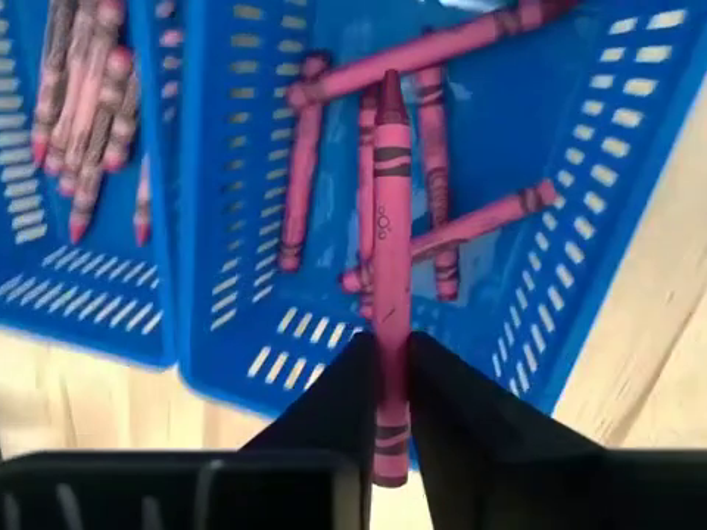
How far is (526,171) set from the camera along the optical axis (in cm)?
15.8

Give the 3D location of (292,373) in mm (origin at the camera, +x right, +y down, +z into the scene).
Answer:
(-21, 38, 168)

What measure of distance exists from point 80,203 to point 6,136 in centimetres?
3.7

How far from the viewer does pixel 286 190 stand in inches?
6.89

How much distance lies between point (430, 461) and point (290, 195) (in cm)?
11.3

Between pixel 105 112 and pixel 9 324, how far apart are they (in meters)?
0.087

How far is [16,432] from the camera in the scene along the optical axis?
0.963ft

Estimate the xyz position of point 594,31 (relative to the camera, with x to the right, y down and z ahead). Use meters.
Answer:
(0.069, -0.067, 0.138)

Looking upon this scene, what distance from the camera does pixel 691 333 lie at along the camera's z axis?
0.541 feet

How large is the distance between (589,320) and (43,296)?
0.193 metres

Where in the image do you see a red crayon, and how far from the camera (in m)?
(389, 251), 0.105 m

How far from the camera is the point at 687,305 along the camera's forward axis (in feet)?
0.532

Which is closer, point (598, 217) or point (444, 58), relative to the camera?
point (598, 217)

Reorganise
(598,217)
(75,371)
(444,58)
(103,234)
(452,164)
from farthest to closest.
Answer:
(75,371) → (103,234) → (452,164) → (444,58) → (598,217)

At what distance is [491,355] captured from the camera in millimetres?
175

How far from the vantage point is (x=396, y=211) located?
0.340 feet

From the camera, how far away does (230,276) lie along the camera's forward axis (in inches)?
6.21

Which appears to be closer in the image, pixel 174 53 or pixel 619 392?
pixel 174 53
